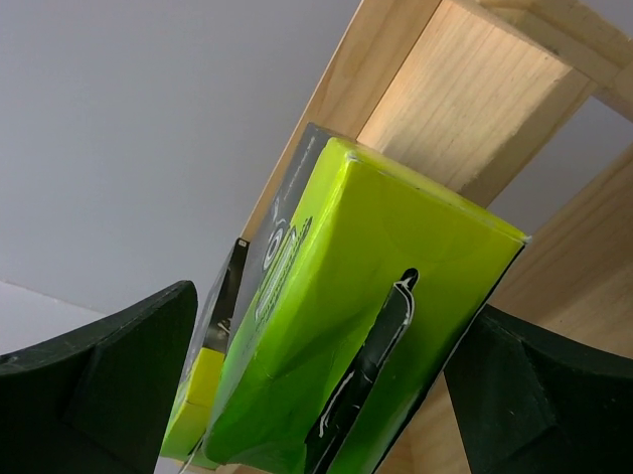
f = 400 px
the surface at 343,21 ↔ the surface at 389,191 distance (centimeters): 33.4
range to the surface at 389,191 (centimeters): 8.9
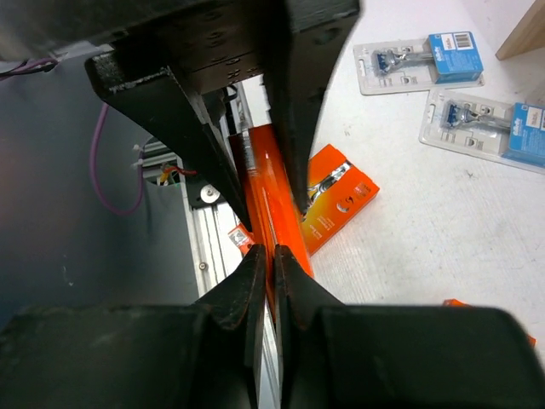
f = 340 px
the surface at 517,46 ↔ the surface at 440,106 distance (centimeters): 15.3
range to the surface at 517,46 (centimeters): 51.9
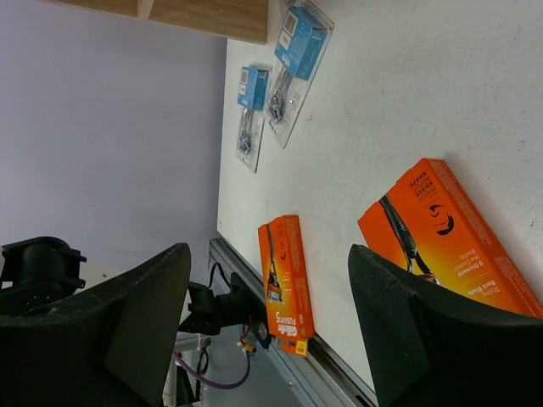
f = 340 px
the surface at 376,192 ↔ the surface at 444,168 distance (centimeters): 9.1
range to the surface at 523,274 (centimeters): 22.8
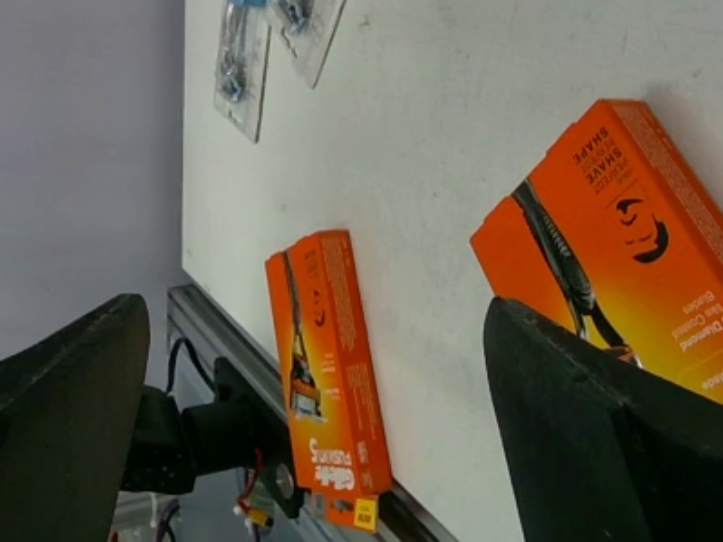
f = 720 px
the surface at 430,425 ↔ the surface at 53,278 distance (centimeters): 57.0
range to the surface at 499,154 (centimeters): 35.8
